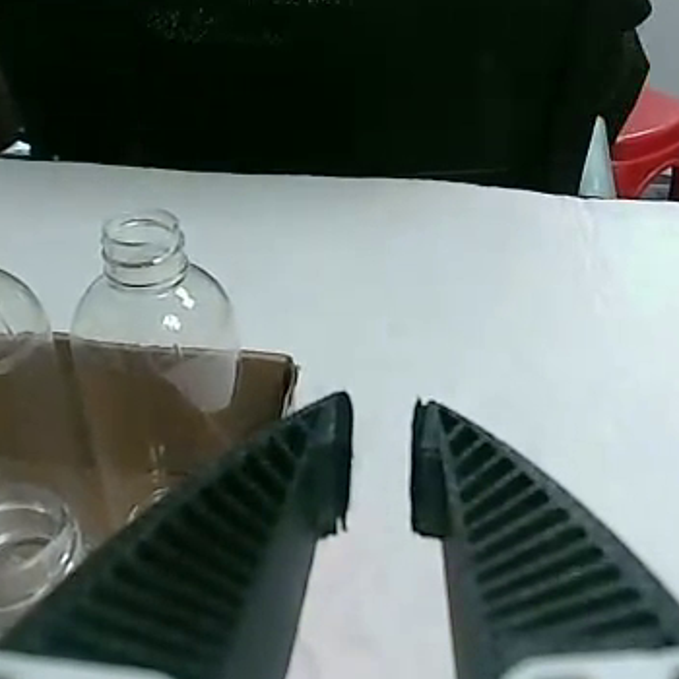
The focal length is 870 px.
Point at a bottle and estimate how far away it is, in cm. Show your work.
Pixel: (156, 338)
Endpoints: (79, 378), (240, 344)
Span in the image = √((240 − 79)² + (378 − 344)²) = 165 px
Physical span ≈ 4.1 cm
Distance from the camera = focal length × physical span / span in the image = 870 × 4.1 / 165 = 21.6 cm
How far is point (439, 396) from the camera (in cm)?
33.9
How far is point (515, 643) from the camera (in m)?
0.084
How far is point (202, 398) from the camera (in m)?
0.225
